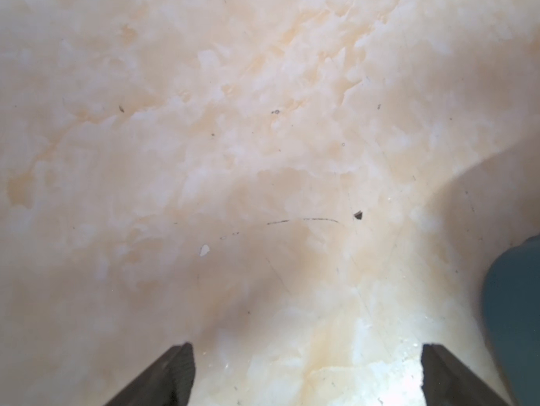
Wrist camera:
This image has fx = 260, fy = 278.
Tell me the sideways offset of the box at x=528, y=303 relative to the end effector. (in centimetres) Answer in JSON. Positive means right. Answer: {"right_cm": 11.5}
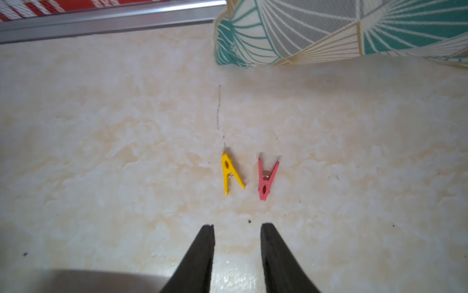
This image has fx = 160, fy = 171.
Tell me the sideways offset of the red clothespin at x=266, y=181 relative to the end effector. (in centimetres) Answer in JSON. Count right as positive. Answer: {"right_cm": 4.3}
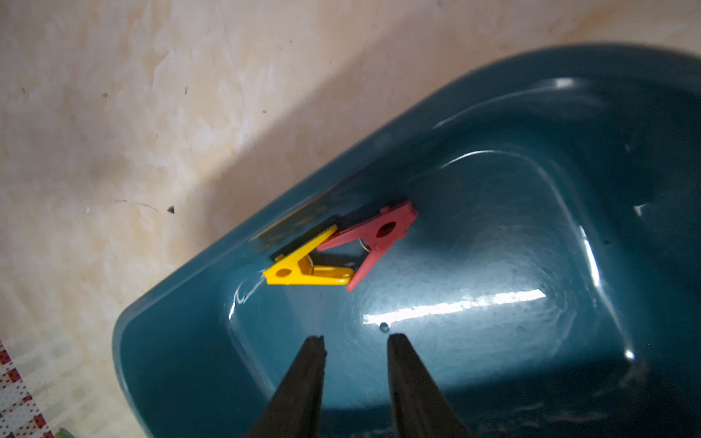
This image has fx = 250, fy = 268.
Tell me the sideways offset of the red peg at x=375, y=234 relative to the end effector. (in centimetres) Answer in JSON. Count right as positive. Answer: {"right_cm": 1.1}
